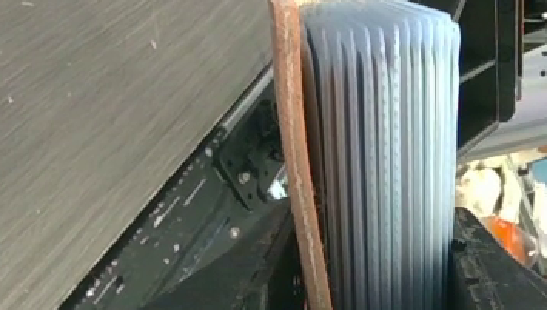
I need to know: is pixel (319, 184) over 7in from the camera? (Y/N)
N

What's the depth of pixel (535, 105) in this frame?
The depth is 920mm.

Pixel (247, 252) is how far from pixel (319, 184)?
Close to 16mm.

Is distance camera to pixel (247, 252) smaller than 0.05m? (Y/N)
N

